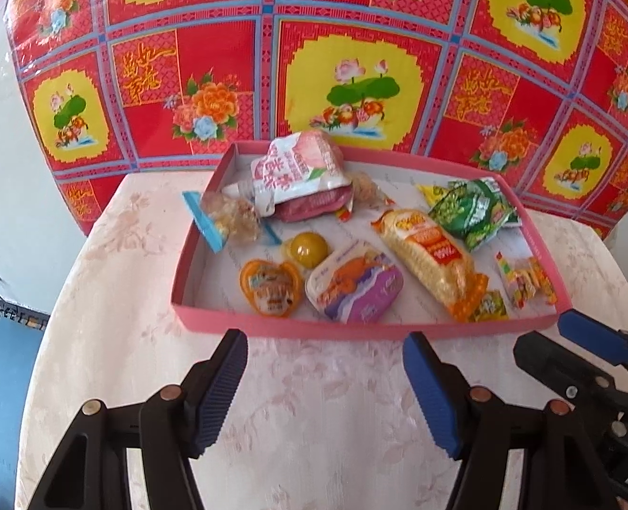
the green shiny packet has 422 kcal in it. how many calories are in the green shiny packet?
the green shiny packet has 422 kcal.
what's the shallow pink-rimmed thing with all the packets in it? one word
tray
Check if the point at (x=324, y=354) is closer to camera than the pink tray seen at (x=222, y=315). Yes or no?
no
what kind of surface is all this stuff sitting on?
it's on a surface covered with a pale cloth that has a faint floral pattern.
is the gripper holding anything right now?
no, the black jaws are open and not holding anything.
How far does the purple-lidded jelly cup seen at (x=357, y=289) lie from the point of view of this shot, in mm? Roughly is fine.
168 millimeters
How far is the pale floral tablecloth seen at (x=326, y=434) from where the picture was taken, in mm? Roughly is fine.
132 millimeters
